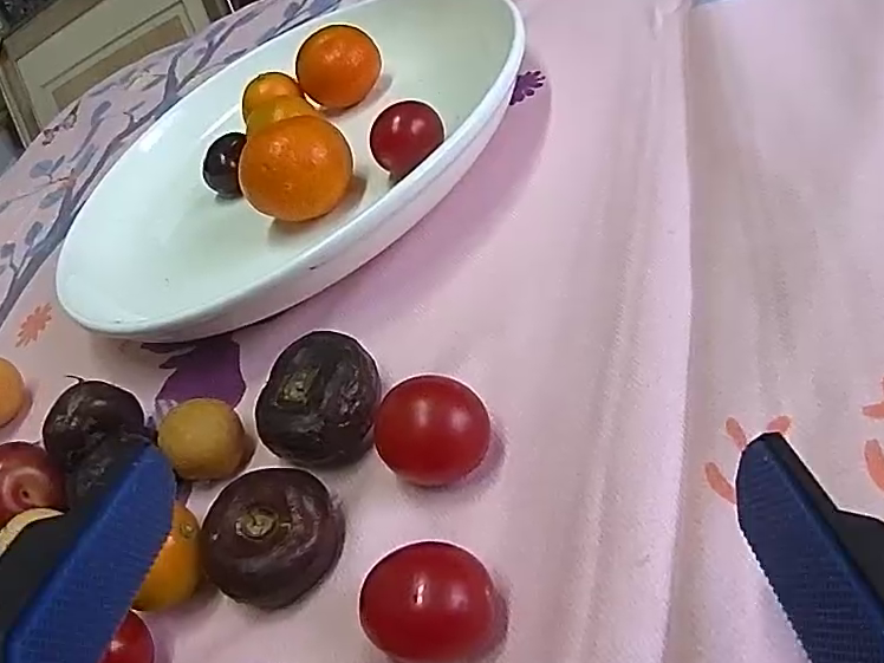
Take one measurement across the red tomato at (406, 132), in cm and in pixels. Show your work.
Physical size ≈ 3.0 cm
Endpoints: (375, 160), (433, 109)
Size in the image = √((433 - 375)² + (160 - 109)²) = 77 px
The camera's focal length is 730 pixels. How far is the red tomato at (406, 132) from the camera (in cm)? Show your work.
Distance = focal length × physical size / size in the image = 730 × 3.0 / 77 = 28.4 cm
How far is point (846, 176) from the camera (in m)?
0.191
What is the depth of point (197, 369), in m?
0.271
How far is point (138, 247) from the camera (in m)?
0.354
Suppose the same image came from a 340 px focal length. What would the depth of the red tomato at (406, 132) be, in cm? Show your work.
Distance = focal length × physical size / size in the image = 340 × 3.0 / 77 = 13.2 cm
